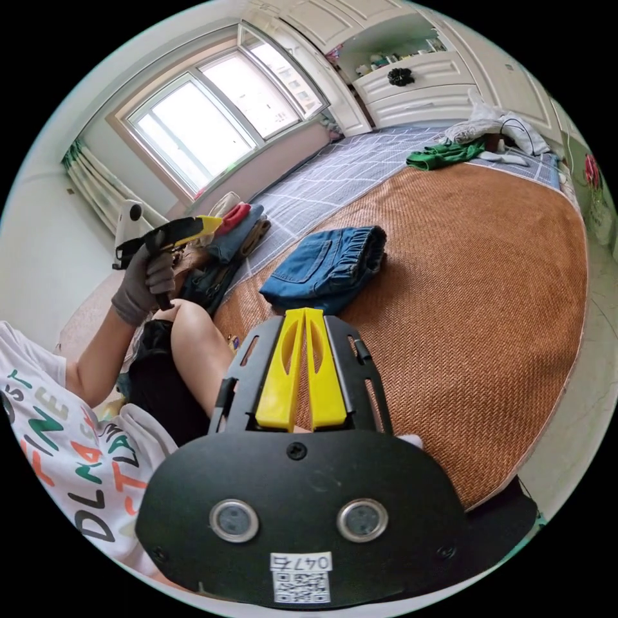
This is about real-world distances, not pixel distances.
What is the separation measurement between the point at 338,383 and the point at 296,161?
212.1cm

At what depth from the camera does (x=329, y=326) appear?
0.10 m

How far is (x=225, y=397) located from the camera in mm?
66

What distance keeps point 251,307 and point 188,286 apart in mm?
271

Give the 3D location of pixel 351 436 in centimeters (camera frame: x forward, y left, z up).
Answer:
(4.9, -1.3, -3.8)

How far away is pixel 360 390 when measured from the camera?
70 mm

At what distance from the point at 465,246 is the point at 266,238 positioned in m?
0.67

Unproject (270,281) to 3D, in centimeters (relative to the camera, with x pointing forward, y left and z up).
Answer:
(39.1, 9.2, 7.6)

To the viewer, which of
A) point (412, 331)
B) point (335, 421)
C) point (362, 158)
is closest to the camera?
point (335, 421)

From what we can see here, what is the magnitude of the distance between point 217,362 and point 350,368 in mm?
286

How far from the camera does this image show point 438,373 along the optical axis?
6.57 inches

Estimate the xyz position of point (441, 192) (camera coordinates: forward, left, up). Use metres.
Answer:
(0.328, -0.332, 0.314)

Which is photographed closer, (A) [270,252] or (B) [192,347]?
(B) [192,347]

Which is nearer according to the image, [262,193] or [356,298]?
[356,298]

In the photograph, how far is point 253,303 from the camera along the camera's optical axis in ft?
1.45

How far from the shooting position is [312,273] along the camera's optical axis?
33.8 cm

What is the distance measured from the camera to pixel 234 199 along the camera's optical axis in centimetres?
63.7

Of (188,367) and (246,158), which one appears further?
(246,158)

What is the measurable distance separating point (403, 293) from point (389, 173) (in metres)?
0.58

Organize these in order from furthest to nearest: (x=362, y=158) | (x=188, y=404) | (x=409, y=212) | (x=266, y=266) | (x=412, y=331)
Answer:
1. (x=362, y=158)
2. (x=266, y=266)
3. (x=409, y=212)
4. (x=188, y=404)
5. (x=412, y=331)

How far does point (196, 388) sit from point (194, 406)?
3.8cm

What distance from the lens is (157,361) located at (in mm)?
269

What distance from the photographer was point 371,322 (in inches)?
9.83
